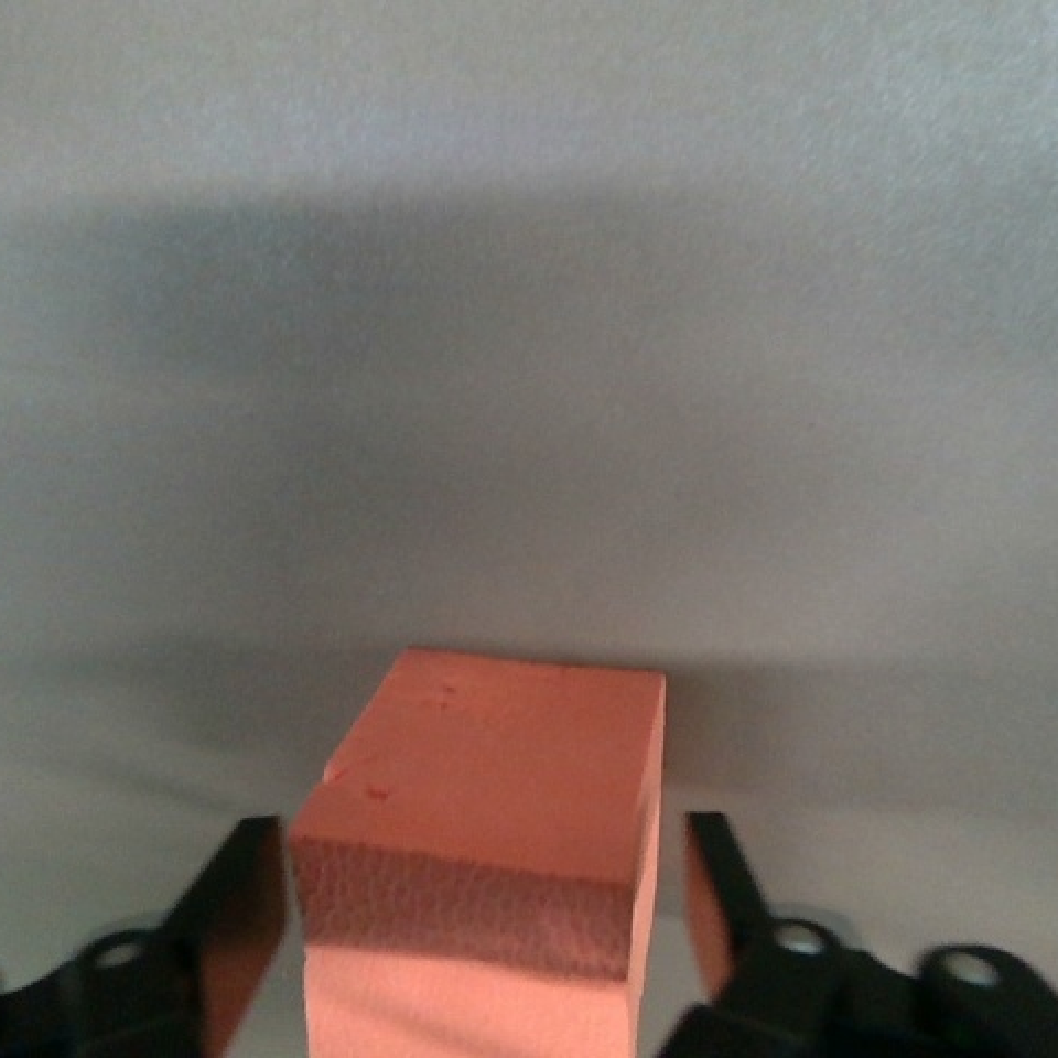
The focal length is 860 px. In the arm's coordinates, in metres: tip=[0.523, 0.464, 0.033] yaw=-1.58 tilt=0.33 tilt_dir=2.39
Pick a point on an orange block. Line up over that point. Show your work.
Orange block: at (494, 796)
Spot straight below the gripper: (485, 842)
Error right in the picture: about 0.007 m
Error up in the picture: about 0.022 m
Picture right, in the arm's axes = (cos(yaw), sin(yaw)) = (cos(-1.58), sin(-1.58)) = (-0.009, -1.000)
Picture up, in the arm's axes = (-sin(yaw), cos(yaw)) = (1.000, -0.009)
Move = error right * picture right + error up * picture up = 0.007 * (-0.009, -1.000) + 0.022 * (1.000, -0.009) = (0.022, -0.007) m
New position = tip + move = (0.523, 0.464) + (0.022, -0.007) = (0.545, 0.457) m
Distance to move = sqrt(0.022^2 + (-0.007)^2) = 0.023 m
Lined up before moving (within 0.02 m)? 0.023 >= 0.02, so no
